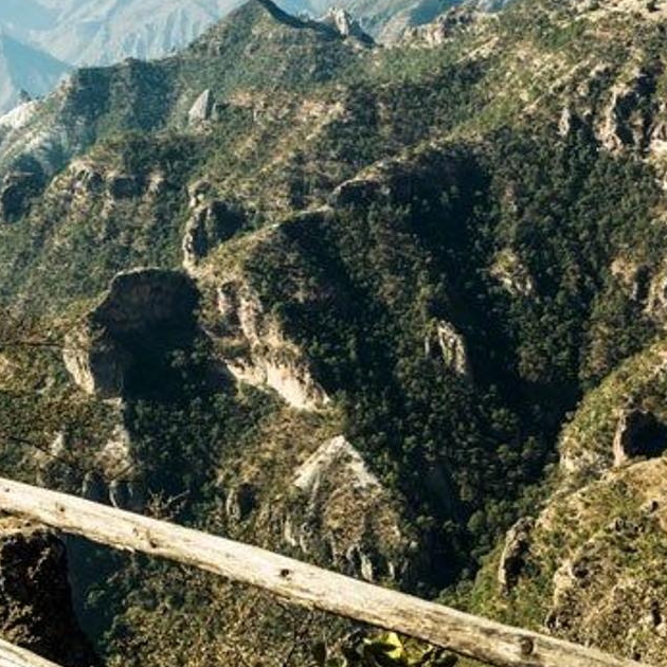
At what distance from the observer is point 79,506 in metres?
3.75

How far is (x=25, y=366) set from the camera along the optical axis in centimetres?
1804

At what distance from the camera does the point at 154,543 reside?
138 inches

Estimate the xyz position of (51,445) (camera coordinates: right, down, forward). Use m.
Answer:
(-5.32, 2.13, 17.98)

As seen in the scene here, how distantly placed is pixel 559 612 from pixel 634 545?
9.76 meters

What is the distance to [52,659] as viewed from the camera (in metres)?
7.85

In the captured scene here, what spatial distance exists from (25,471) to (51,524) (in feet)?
54.2

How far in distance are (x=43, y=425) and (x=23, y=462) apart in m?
9.54

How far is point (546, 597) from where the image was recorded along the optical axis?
2118 inches

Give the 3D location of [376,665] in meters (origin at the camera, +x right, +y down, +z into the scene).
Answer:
(0.16, 1.23, 3.45)

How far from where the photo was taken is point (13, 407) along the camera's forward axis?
18.4 metres

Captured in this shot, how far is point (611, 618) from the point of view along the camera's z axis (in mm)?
25804

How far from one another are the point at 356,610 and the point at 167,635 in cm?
819

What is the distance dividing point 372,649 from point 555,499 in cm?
7161

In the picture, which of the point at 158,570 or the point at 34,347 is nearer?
the point at 34,347

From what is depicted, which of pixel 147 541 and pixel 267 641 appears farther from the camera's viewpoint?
pixel 267 641

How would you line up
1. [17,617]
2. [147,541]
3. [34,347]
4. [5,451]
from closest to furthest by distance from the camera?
[147,541]
[17,617]
[34,347]
[5,451]

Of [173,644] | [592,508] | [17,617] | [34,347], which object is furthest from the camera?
[592,508]

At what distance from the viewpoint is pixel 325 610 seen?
3.06m

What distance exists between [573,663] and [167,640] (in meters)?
8.14

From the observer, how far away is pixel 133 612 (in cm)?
1659

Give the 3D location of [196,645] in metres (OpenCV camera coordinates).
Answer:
(-1.04, 2.38, 7.13)

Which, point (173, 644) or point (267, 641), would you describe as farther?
point (173, 644)
